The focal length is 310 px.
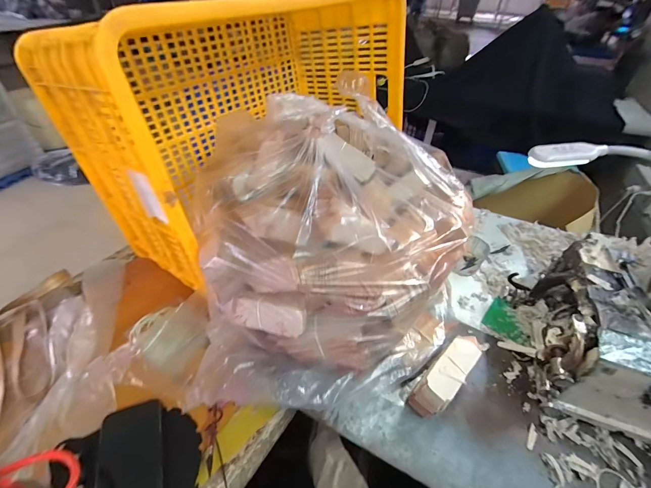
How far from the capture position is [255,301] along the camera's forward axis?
0.387 meters

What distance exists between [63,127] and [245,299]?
41.2 cm

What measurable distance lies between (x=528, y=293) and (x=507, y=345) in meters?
0.100

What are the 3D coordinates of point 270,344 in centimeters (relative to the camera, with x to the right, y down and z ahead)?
(-7.3, 13.3, 41.2)

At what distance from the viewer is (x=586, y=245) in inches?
18.81

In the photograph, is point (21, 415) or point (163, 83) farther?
point (163, 83)

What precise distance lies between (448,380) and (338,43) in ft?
2.444

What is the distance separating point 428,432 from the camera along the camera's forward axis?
1.350 ft

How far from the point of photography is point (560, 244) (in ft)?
2.121

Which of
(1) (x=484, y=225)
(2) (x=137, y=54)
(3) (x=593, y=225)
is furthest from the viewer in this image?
(3) (x=593, y=225)

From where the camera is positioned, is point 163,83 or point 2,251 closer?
point 163,83

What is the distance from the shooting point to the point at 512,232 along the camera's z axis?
0.689 m

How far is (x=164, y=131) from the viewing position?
0.626 m

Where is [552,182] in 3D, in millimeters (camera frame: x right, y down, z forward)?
(803, -219, 1100)

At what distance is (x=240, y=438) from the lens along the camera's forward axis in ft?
1.443

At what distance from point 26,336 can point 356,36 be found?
0.872 meters

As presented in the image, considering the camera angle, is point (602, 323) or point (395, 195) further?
point (395, 195)

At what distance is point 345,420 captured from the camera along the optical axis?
41.7cm

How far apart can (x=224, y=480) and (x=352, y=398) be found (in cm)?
19.5

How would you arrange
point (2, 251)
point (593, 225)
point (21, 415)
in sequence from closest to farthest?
point (21, 415)
point (593, 225)
point (2, 251)

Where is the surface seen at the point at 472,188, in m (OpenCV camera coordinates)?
(0.482, -0.183, 1.022)

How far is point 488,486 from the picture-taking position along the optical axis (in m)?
0.375

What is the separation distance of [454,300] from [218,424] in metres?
0.430
